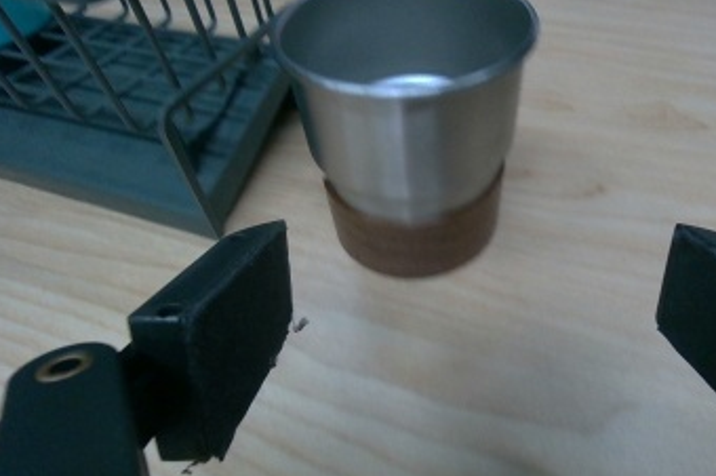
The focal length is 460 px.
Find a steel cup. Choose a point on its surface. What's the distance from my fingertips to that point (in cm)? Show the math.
Where the fingertips would meet: at (465, 253), depth ~ 11.2 cm
Steel cup: at (411, 123), depth ~ 11.8 cm
Forward = object depth - fingertip depth = 11.8 - 11.2 = 0.6 cm
Right of the fingertips ~ -1.3 cm
Down from the fingertips ~ -3.3 cm
Total distance = sqrt(forward**2 + right**2 + down**2) = sqrt(0.6**2 + (-1.3)**2 + (-3.3)**2) = 3.6 cm
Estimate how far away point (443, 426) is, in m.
0.138
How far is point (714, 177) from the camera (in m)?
0.207
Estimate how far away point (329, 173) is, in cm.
14.4
